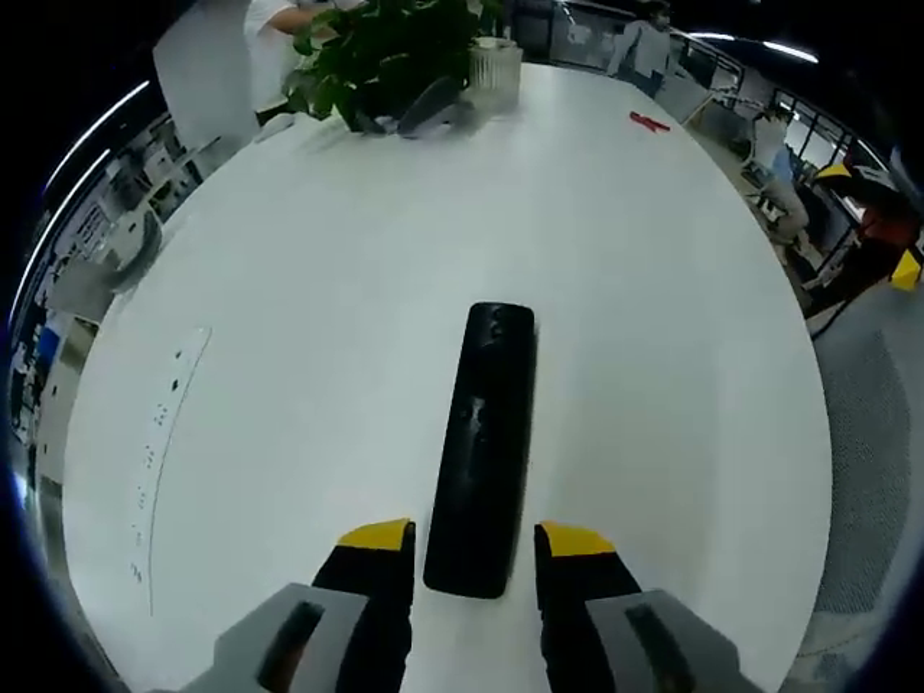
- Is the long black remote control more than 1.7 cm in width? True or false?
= True
